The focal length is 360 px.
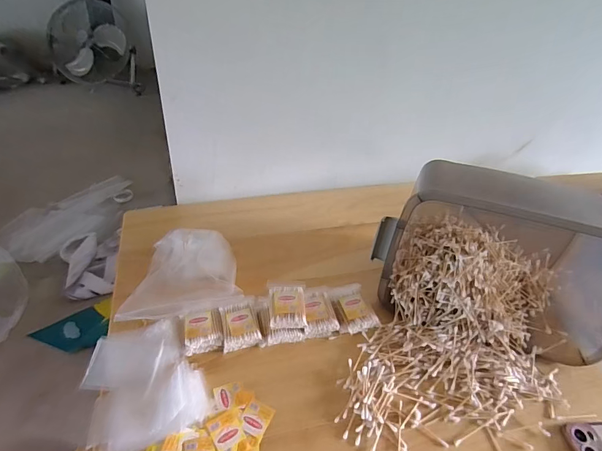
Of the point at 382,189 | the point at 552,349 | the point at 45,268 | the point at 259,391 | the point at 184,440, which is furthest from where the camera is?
the point at 45,268

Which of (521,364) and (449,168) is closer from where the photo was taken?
(521,364)

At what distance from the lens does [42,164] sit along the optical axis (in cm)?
179.1

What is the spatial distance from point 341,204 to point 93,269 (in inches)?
39.48

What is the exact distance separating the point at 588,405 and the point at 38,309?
4.646 feet

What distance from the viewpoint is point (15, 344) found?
3.519 feet

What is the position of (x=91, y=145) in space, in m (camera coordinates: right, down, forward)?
(-1.161, -0.443, 1.992)

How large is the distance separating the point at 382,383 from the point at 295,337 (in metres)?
0.148

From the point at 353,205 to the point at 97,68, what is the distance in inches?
93.08

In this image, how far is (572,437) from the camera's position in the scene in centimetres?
51.1

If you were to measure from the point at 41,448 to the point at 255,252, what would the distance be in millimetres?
714

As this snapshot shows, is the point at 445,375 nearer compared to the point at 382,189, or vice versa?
the point at 445,375

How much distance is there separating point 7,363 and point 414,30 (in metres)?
2.071

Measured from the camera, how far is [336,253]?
0.776m

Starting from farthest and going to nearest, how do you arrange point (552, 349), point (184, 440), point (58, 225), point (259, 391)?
point (58, 225), point (552, 349), point (259, 391), point (184, 440)

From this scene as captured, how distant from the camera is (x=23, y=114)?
1732mm

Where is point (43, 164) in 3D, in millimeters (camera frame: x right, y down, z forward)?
(-1285, -305, 1795)

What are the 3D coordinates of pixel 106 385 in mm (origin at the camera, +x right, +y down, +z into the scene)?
(-277, 228, 512)

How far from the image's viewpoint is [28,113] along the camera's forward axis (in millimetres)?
1756

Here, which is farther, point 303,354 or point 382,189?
point 382,189

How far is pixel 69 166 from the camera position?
1.898 m

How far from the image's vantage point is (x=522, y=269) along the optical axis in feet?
2.267

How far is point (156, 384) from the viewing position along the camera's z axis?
0.509 meters
